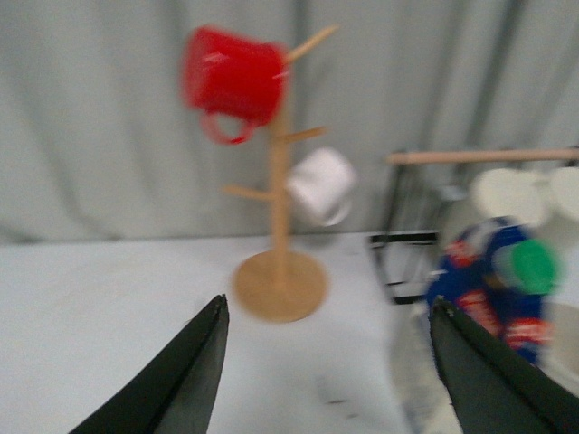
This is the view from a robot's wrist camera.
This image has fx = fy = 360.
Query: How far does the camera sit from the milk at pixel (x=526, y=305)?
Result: 22.2 cm
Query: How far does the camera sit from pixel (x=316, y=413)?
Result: 34.7 cm
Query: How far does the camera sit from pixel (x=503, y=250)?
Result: 23.6 cm
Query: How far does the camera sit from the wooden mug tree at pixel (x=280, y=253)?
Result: 44.1 cm
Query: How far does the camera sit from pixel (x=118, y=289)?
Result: 48.9 cm
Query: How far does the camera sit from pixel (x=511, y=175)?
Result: 41.0 cm
